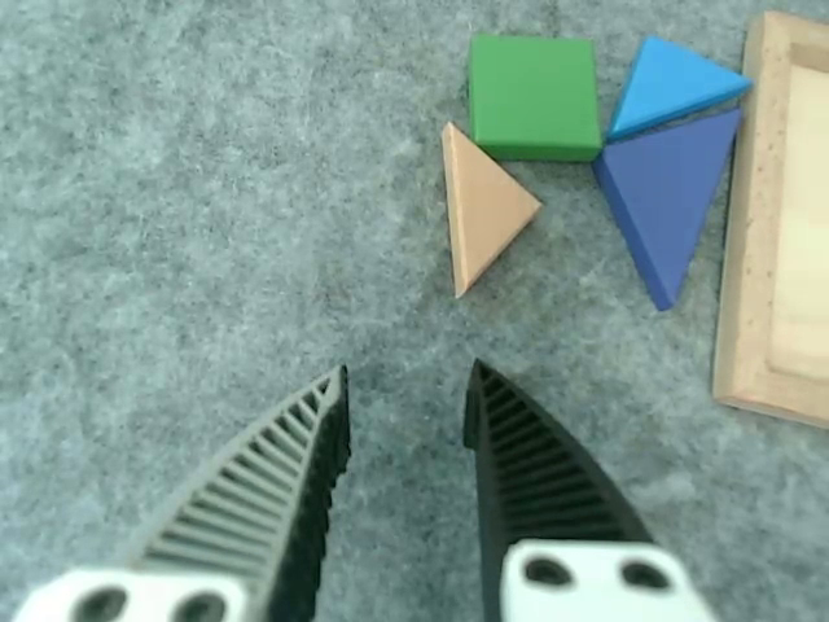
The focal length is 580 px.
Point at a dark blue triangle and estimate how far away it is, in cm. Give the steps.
Location: (657, 178)
Edge pixels: (594, 173), (706, 212)
Apparent size = √((706 - 594)² + (212 - 173)²) = 119 px
True size ≈ 3.1 cm
Depth = focal length · true size / apparent size = 580 · 3.1 / 119 = 15.1 cm
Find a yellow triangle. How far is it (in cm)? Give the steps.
Location: (490, 207)
Edge pixels: (449, 210), (538, 202)
Apparent size = √((538 - 449)² + (210 - 202)²) = 89 px
True size ≈ 2.4 cm
Depth = focal length · true size / apparent size = 580 · 2.4 / 89 = 15.6 cm
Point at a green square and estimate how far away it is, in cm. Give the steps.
Location: (534, 104)
Edge pixels: (469, 96), (596, 100)
Apparent size = √((596 - 469)² + (100 - 96)²) = 127 px
True size ≈ 3.5 cm
Depth = focal length · true size / apparent size = 580 · 3.5 / 127 = 16.0 cm
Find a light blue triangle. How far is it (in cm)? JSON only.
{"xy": [675, 83], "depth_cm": 16.8}
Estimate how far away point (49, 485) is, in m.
0.135
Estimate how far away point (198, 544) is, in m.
0.084
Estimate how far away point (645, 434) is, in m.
0.154
